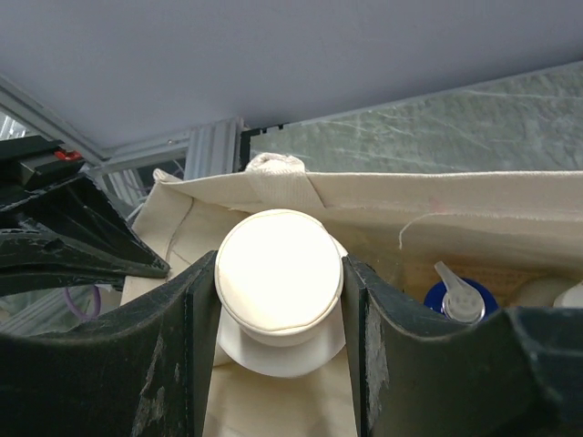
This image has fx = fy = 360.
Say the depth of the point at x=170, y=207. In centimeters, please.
23.8 cm
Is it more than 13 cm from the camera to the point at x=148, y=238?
yep
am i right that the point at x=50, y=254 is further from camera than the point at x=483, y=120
nope
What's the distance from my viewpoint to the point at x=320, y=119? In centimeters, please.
58.1 cm
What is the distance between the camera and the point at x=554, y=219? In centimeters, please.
16.4 cm
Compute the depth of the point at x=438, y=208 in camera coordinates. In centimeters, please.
18.3 cm
